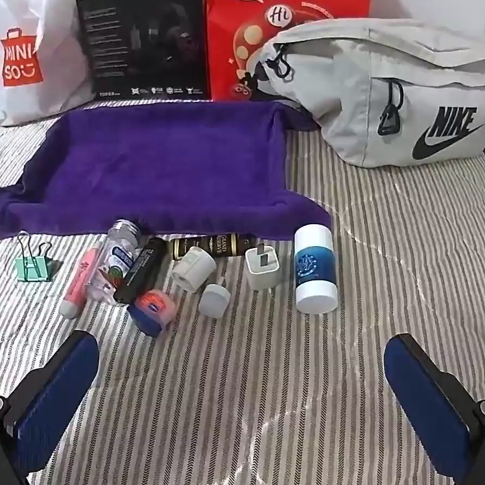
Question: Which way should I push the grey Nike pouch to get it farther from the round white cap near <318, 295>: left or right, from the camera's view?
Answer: right

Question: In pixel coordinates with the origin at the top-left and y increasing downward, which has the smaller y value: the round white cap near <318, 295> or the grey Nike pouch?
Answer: the grey Nike pouch

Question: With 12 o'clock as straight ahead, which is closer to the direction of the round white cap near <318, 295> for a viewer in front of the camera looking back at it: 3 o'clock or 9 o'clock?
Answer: 9 o'clock

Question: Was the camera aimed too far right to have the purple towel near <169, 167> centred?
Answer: yes

